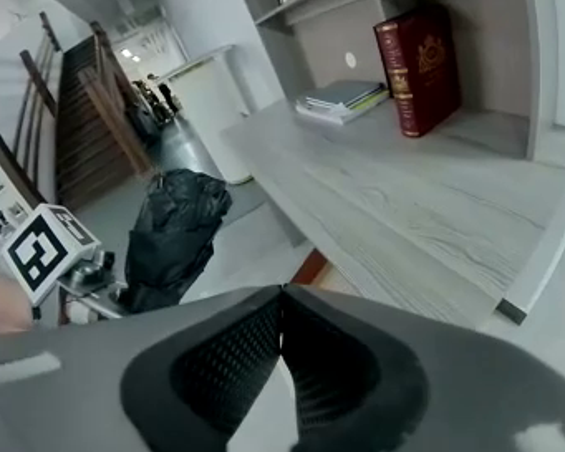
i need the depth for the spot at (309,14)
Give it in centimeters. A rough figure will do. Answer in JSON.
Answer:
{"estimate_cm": 66}
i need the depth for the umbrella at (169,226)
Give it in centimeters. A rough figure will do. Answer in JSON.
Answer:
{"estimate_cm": 23}
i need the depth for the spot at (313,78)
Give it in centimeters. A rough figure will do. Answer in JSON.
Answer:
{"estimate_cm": 94}
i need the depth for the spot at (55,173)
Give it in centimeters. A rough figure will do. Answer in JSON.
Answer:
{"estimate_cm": 289}
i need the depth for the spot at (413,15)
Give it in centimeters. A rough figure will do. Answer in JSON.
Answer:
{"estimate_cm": 32}
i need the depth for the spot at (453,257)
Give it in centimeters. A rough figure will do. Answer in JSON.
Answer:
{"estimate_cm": 27}
